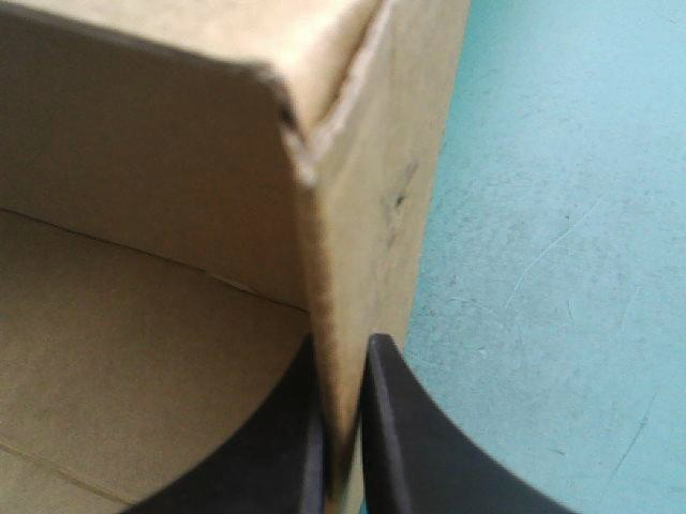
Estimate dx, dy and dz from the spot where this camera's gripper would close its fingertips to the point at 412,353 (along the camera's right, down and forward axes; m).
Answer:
(0.031, 0.023, 0.119)

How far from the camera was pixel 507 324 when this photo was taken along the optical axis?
0.25 meters

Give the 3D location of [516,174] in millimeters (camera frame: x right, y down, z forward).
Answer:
(98, -33, 300)

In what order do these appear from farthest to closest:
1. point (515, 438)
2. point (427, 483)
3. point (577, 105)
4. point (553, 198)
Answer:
point (577, 105), point (553, 198), point (515, 438), point (427, 483)

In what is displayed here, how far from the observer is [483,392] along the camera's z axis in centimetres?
23.0

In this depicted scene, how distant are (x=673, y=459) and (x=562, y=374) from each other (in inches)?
1.98

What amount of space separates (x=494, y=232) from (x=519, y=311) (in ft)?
0.15

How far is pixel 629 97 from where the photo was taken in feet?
1.08

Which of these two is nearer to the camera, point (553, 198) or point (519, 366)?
point (519, 366)

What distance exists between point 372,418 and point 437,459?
0.065 feet

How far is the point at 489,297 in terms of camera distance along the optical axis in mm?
256

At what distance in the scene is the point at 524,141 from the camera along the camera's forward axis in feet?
1.03

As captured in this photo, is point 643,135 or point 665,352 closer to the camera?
point 665,352

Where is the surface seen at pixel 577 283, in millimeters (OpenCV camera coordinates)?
(114, 25, 258)

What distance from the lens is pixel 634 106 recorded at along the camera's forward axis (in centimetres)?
32.6

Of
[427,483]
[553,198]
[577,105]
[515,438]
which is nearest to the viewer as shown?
[427,483]

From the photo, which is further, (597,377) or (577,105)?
(577,105)

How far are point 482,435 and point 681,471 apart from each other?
7.6cm

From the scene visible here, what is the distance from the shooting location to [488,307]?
9.95 inches

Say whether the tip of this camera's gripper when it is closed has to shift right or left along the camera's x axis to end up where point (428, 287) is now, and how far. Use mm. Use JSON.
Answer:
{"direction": "right", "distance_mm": 41}

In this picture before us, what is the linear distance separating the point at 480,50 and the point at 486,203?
0.438 feet

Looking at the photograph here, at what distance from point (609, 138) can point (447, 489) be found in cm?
29.8

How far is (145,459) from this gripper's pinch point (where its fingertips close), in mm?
133

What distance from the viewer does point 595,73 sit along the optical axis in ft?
1.13

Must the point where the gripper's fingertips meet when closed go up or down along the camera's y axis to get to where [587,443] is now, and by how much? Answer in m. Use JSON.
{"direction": "down", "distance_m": 0.054}

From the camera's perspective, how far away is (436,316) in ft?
0.82

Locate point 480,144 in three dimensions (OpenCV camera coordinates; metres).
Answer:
(0.082, -0.052, 0.314)
